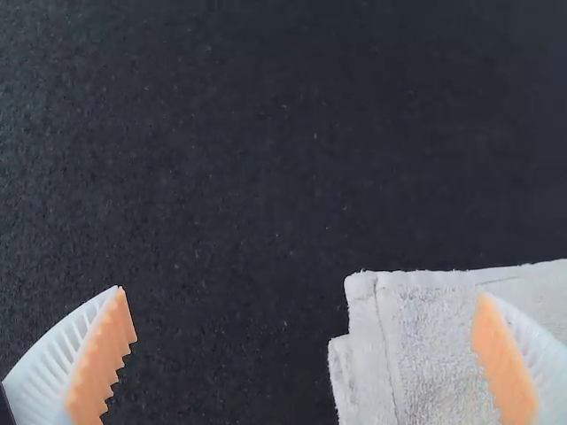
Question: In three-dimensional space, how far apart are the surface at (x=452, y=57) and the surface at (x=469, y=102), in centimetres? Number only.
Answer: 3.1

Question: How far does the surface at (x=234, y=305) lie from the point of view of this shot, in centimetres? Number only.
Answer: 20.2

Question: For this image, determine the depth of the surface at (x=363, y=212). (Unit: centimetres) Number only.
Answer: 22.1

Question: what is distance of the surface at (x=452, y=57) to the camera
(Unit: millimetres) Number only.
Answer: 256

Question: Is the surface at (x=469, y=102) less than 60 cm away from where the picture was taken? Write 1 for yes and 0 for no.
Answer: 1

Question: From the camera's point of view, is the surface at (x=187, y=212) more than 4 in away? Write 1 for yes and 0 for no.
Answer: 1

